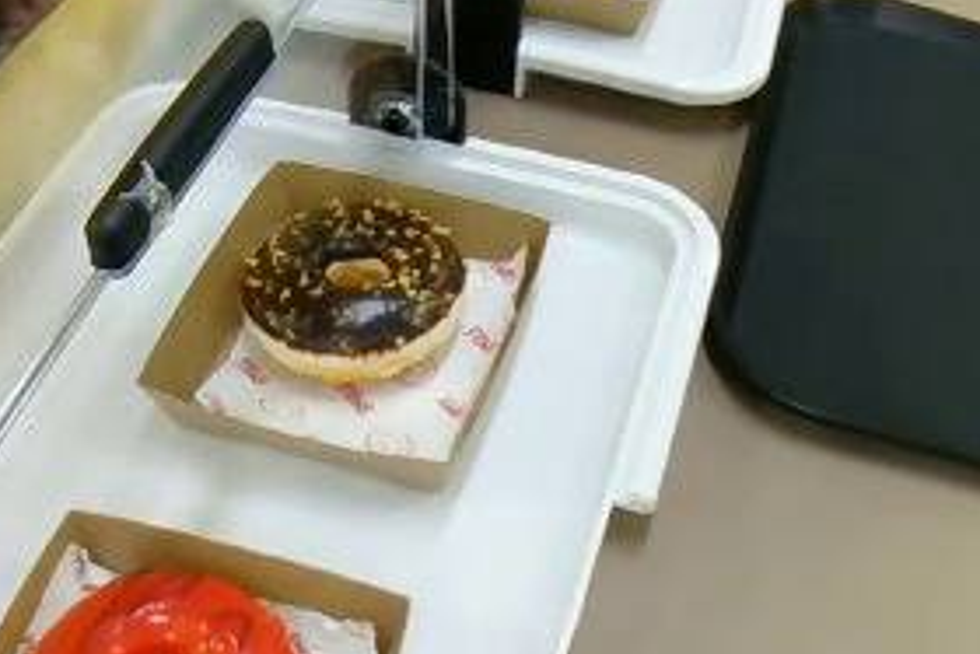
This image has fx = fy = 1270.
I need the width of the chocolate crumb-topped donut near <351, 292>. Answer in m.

0.089 m

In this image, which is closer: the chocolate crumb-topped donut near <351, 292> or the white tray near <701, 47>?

the chocolate crumb-topped donut

